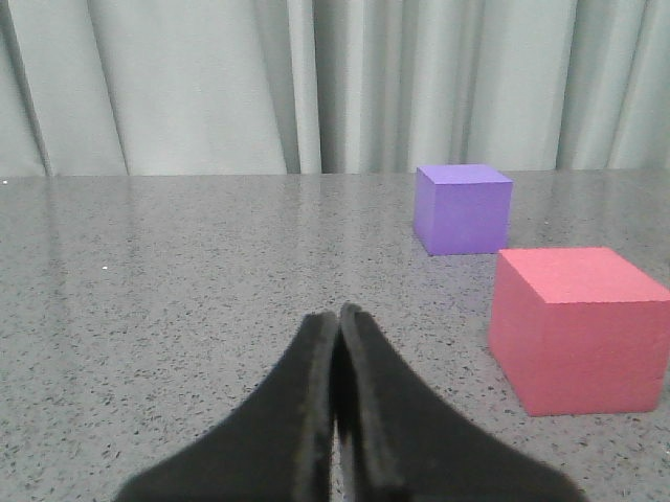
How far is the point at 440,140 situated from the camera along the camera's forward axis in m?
0.663

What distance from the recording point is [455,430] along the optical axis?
0.232ft

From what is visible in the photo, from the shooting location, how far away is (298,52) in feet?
2.010

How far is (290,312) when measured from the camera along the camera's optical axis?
0.326m

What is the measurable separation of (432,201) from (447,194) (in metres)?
0.013

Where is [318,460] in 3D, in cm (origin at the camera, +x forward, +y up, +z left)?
(6.8, -3.1, 0.2)

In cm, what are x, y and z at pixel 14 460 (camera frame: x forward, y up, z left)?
(21.3, -9.6, 13.3)

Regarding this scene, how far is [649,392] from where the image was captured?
236mm

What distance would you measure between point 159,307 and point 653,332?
273 mm

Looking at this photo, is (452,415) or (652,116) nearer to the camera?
(452,415)

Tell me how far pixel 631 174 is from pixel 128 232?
1.948ft

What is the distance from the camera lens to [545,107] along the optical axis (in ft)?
2.129

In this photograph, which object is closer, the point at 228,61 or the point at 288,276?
the point at 288,276

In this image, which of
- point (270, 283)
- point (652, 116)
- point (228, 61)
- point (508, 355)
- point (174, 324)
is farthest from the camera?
point (652, 116)

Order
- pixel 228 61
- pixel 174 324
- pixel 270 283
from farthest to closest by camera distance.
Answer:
1. pixel 228 61
2. pixel 270 283
3. pixel 174 324

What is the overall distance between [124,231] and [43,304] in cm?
13.5

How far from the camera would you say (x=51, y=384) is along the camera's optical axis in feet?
0.855

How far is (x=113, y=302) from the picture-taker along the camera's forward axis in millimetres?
340

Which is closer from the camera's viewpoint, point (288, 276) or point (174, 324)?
point (174, 324)

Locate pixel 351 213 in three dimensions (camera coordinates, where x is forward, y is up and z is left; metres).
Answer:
(0.509, 0.014, -0.015)

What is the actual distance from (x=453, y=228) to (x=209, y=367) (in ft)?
0.717

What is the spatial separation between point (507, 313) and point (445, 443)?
209 mm

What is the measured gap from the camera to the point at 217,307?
0.332 metres
